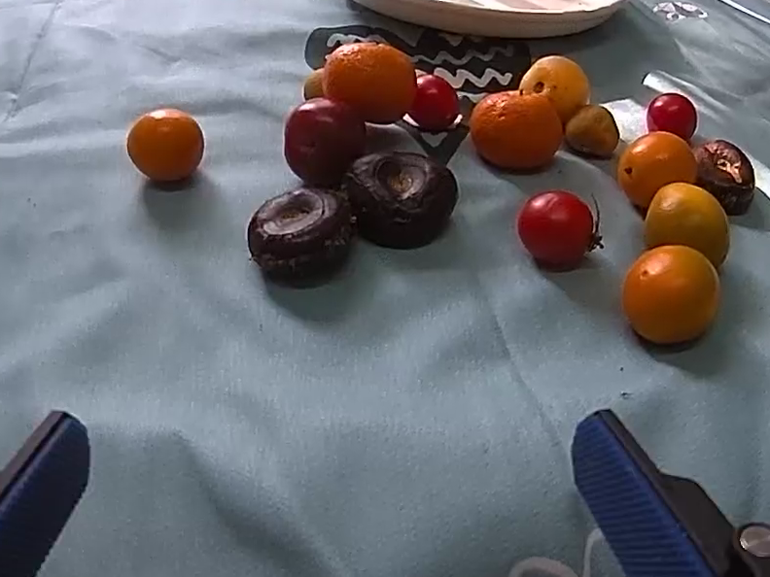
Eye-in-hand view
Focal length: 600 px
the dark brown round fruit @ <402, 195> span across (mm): 44
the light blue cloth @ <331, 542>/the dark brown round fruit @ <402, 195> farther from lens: dark brown round fruit
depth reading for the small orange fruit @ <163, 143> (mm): 265
